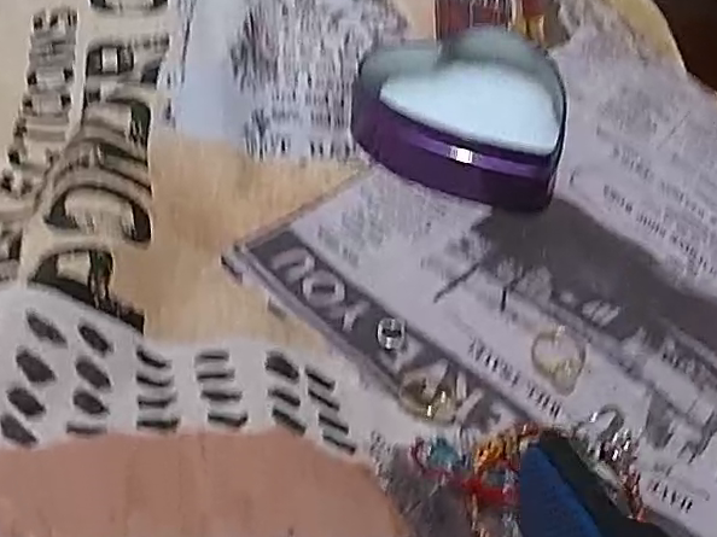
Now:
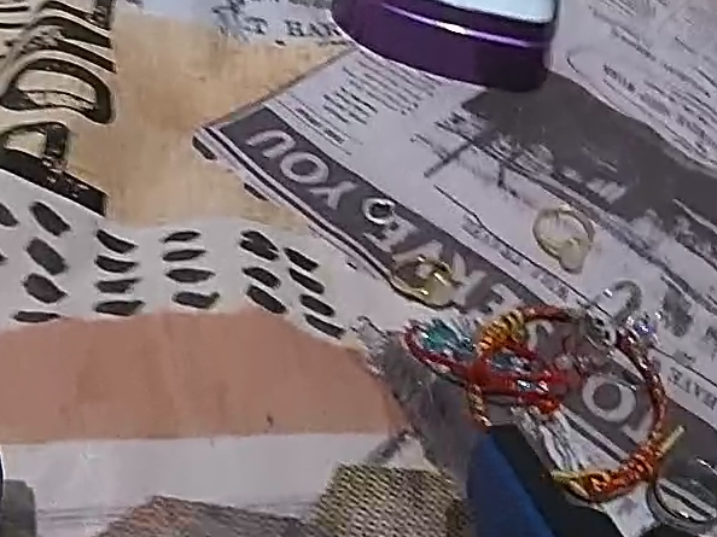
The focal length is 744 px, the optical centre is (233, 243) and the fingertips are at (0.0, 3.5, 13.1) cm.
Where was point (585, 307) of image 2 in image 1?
[573, 426]
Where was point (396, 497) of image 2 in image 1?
out of view
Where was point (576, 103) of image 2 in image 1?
[577, 225]
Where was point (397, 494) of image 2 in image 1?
out of view
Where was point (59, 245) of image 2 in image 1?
[103, 363]
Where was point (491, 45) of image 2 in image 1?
[498, 174]
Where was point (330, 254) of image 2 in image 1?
[345, 374]
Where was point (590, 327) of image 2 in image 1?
[577, 445]
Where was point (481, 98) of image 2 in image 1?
[488, 221]
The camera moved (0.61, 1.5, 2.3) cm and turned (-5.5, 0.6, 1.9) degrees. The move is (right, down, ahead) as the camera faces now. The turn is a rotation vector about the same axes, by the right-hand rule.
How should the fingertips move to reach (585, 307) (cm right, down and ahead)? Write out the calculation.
In image 1: (573, 426)
Lens distortion: too large to triangulate
Depth ≈ 19.9 cm
Right of the camera ≈ 10.2 cm
Down from the camera ≈ 1.9 cm
From the fingertips = (right, down, depth) - fingertips = (10.2, 1.9, 19.9) - (0.0, 3.5, 13.1) = (10.2, -1.6, 6.8) cm
Between the fingers? no
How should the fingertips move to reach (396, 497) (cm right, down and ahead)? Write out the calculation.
In image 1: out of view, so can't triangulate
Depth ≈ 13.7 cm
Right of the camera ≈ 3.2 cm
Down from the camera ≈ 5.0 cm
From the fingertips = (right, down, depth) - fingertips = (3.2, 5.0, 13.7) - (0.0, 3.5, 13.1) = (3.2, 1.5, 0.6) cm
Between the fingers? maybe
